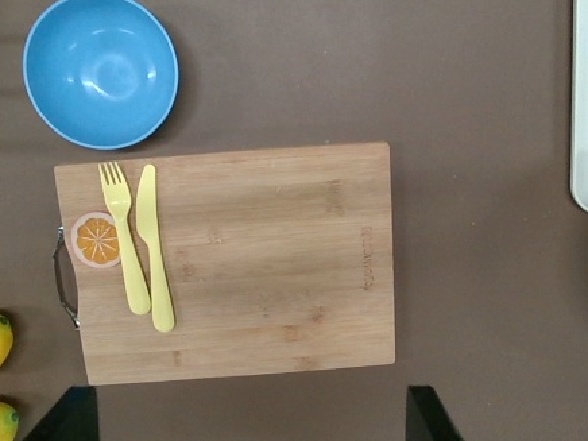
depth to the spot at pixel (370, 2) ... 49.2 cm
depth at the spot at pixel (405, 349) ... 57.6 cm
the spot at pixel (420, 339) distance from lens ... 57.4 cm
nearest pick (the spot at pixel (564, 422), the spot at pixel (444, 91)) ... the spot at pixel (444, 91)
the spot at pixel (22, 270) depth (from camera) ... 53.9 cm
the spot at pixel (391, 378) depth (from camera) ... 58.3 cm
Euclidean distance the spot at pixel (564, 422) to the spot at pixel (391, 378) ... 20.8 cm
